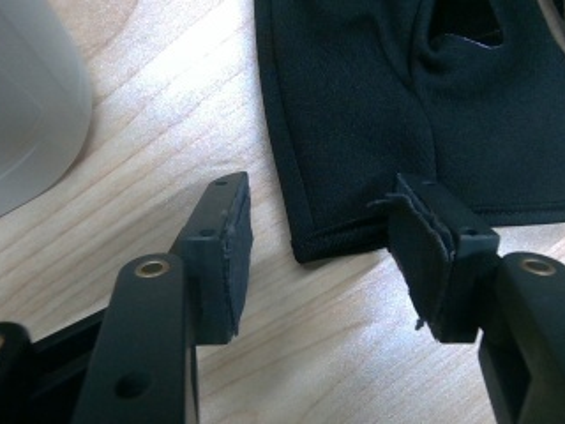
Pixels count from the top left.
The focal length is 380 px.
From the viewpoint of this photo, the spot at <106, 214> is 10.5 cm away.
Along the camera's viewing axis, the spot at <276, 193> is 11.2 cm out.
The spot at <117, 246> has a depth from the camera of 10.4 cm.
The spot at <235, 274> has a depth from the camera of 8.0 cm.
